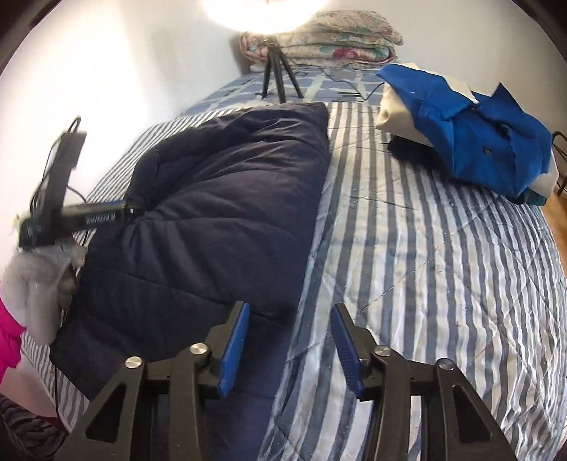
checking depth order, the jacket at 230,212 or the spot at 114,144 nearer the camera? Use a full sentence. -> Measured from the camera, the closer of the jacket at 230,212 and the spot at 114,144 is the jacket at 230,212.
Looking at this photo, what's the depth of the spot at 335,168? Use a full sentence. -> Looking through the camera, the spot at 335,168 is about 0.301 m away.
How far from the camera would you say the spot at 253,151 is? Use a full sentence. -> The spot at 253,151 lies at roughly 0.234 m from the camera.
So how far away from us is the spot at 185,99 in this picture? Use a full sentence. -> The spot at 185,99 lies at roughly 0.634 m from the camera.
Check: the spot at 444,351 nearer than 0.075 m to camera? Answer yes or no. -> No.
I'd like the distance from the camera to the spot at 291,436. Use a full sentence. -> The z-distance from the camera to the spot at 291,436 is 0.118 m.
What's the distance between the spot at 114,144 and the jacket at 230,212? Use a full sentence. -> Measured point to point, the spot at 114,144 and the jacket at 230,212 are 0.491 m apart.
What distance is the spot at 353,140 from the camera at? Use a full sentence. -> From where the picture was taken, the spot at 353,140 is about 0.345 m away.
